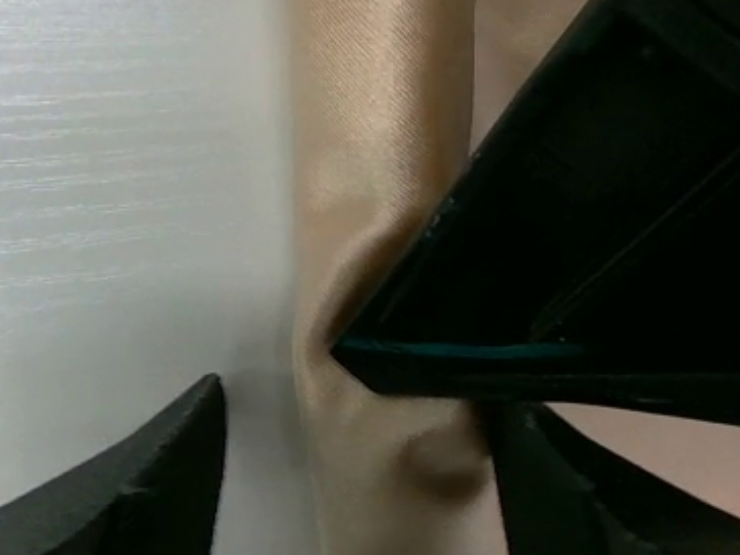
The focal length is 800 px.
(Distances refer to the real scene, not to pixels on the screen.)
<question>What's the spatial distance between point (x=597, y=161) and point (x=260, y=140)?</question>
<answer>approximately 0.072 m</answer>
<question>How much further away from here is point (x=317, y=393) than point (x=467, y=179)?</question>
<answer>approximately 0.033 m</answer>
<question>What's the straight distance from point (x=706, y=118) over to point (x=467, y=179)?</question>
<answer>approximately 0.033 m</answer>
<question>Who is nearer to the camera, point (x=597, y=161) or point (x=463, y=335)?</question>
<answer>point (x=597, y=161)</answer>
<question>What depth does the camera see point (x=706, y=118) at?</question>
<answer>approximately 0.088 m</answer>
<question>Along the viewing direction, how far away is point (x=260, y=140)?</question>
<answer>approximately 0.149 m</answer>
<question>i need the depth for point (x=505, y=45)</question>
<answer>approximately 0.164 m</answer>
